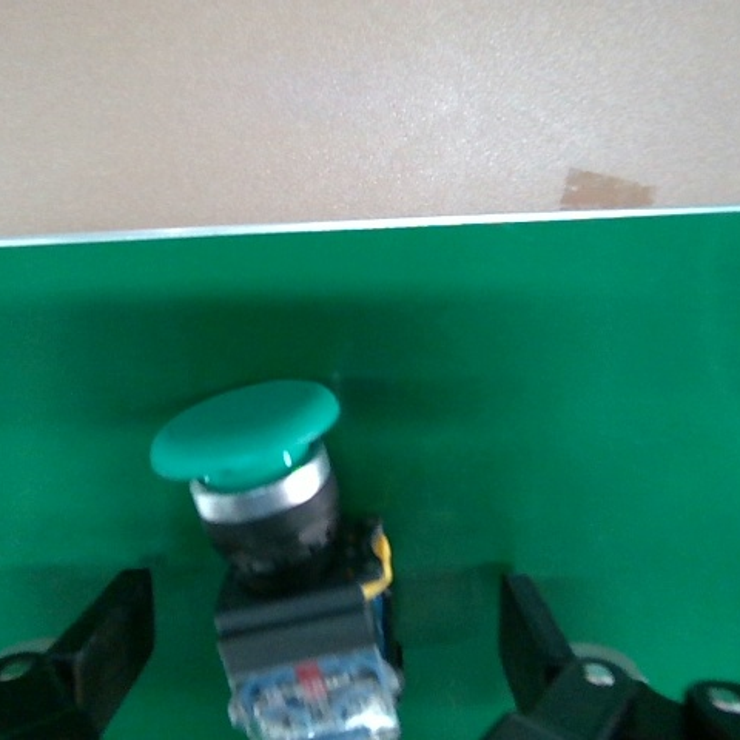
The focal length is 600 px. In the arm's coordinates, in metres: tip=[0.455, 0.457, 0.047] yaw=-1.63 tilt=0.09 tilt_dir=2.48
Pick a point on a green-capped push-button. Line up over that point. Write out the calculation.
Green-capped push-button: at (279, 571)
Going straight down, the gripper lands at: (331, 589)
Gap right in the image ≈ -0.008 m
Gap up in the image ≈ 0.023 m
Image right, in the arm's axes = (cos(yaw), sin(yaw)) = (cos(-1.63), sin(-1.63)) = (-0.059, -0.998)
Image up, in the arm's axes = (-sin(yaw), cos(yaw)) = (0.998, -0.059)
Move = gap right × image right + gap up × image up = -0.008 × (-0.059, -0.998) + 0.023 × (0.998, -0.059) = (0.023, 0.007) m
New position = tip + move = (0.455, 0.457) + (0.023, 0.007) = (0.478, 0.464) m
Distance to move = √(0.023² + 0.007²) = 0.024 m
Lined up before the move (within 0.02 m)? 0.024 ≥ 0.02, so no
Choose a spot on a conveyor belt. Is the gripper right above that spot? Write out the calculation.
Conveyor belt: at (643, 403)
Going straight down, the gripper lands at: (331, 589)
Gap right in the image ≈ 0.073 m
Gap up in the image ≈ 0.057 m
Image right, in the arm's axes = (cos(yaw), sin(yaw)) = (cos(-1.63), sin(-1.63)) = (-0.059, -0.998)
Image up, in the arm's axes = (-sin(yaw), cos(yaw)) = (0.998, -0.059)
Move = gap right × image right + gap up × image up = 0.073 × (-0.059, -0.998) + 0.057 × (0.998, -0.059) = (0.053, -0.076) m
New position = tip + move = (0.455, 0.457) + (0.053, -0.076) = (0.508, 0.381) m
Distance to move = √(0.053² + (-0.076)²) = 0.093 m
Lined up (within 0.02 m)? 0.093 ≥ 0.02, so no
